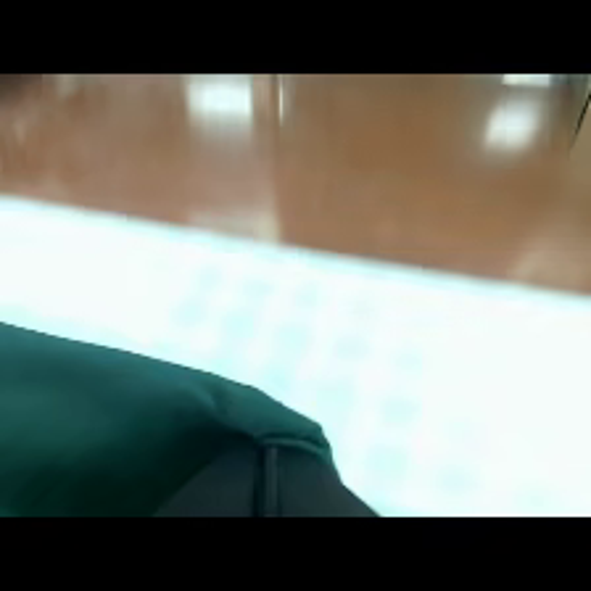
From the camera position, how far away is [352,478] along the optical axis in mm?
663
